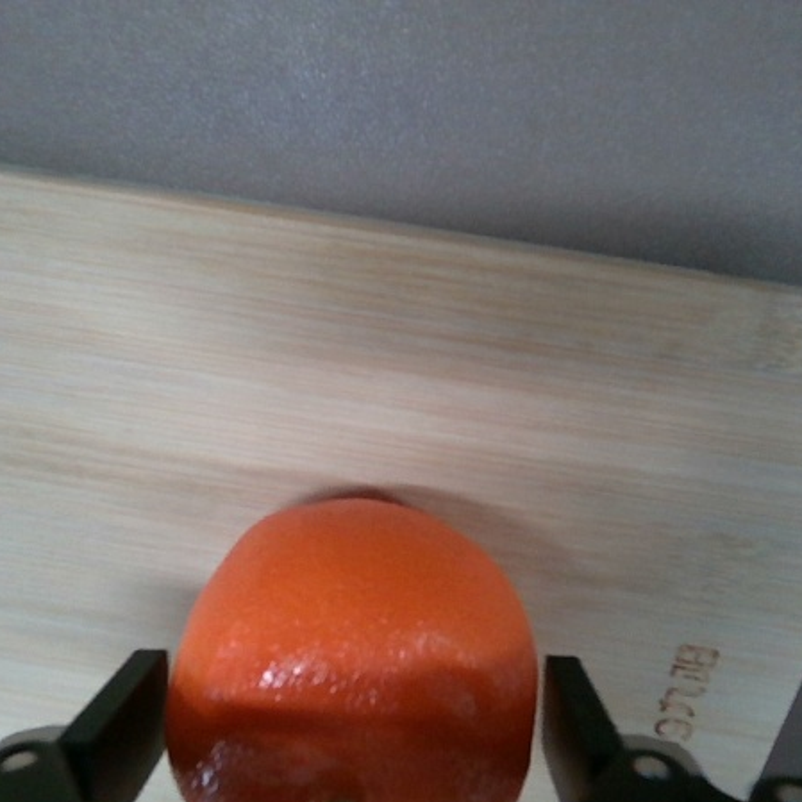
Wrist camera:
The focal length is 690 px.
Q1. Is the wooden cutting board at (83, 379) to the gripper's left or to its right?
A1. Left, no doubt.

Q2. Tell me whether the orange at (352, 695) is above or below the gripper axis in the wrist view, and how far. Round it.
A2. Should be 2cm up.

